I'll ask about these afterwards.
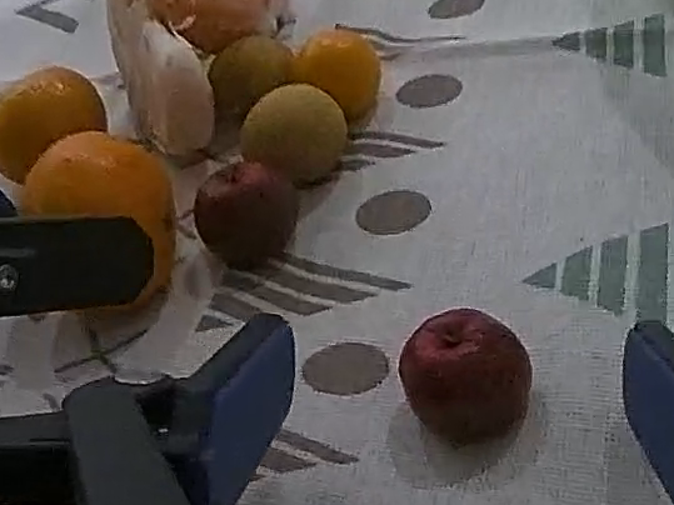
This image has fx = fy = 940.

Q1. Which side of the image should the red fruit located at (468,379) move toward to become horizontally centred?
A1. left

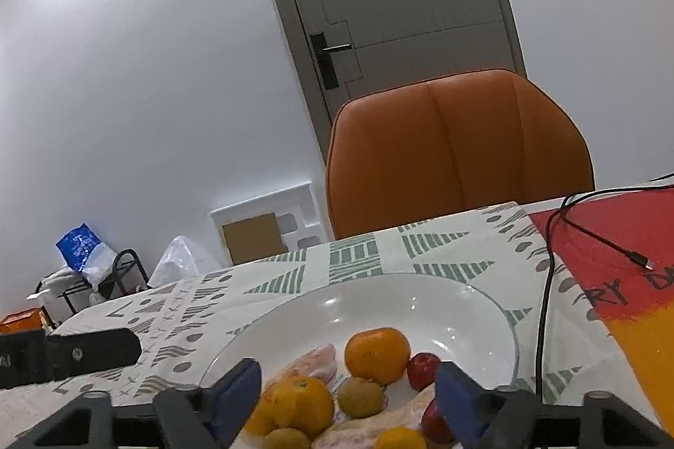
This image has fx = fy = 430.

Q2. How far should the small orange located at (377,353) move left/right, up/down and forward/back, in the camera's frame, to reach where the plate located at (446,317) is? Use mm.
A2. 50 millimetres right, 18 millimetres up and 29 millimetres forward

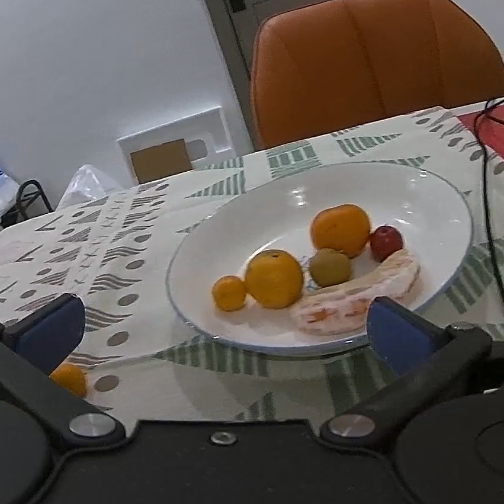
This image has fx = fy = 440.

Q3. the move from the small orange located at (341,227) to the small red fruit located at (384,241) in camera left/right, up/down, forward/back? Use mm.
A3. 29 millimetres right, 9 millimetres down and 6 millimetres back

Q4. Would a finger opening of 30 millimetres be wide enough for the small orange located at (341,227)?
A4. no

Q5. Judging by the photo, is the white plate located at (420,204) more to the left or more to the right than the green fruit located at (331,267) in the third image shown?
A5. right

